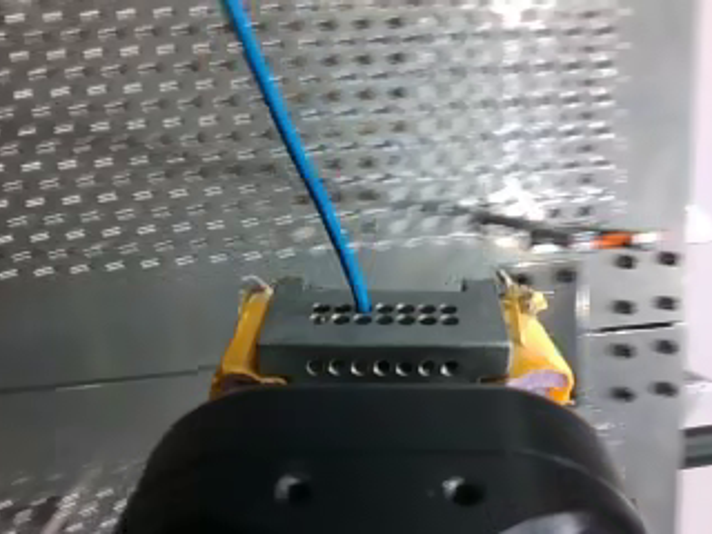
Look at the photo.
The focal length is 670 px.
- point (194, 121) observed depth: 41 centimetres
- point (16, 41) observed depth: 40 centimetres
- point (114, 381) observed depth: 44 centimetres
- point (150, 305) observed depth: 43 centimetres
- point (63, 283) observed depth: 42 centimetres
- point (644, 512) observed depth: 48 centimetres
